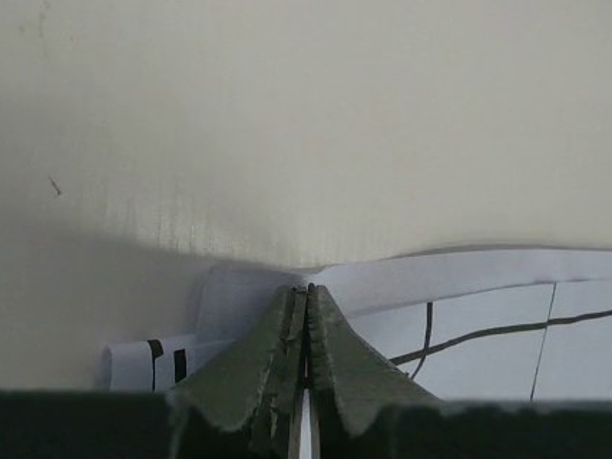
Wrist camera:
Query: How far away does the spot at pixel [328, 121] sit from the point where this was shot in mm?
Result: around 157 mm
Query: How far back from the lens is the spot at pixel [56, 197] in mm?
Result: around 115 mm
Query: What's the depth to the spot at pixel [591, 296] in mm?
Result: around 257 mm
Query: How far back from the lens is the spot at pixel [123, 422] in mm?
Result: around 32 mm
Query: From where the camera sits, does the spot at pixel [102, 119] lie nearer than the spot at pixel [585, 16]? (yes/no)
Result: yes
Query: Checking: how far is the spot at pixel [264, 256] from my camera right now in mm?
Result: around 148 mm
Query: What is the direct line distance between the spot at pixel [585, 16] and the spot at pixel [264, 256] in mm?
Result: around 181 mm
